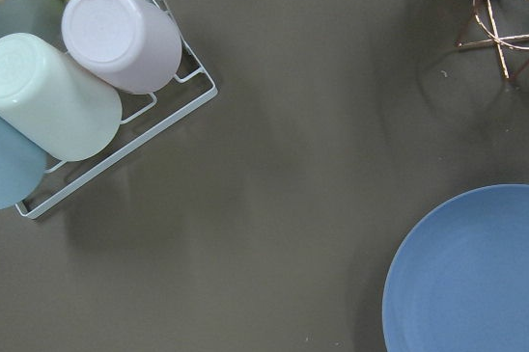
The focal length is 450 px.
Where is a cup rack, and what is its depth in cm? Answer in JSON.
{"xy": [125, 151], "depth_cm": 43.9}
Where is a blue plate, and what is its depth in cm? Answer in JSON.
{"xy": [489, 315], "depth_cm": 38.3}
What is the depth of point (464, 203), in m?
0.39
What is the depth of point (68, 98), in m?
0.31
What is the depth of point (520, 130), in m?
0.41
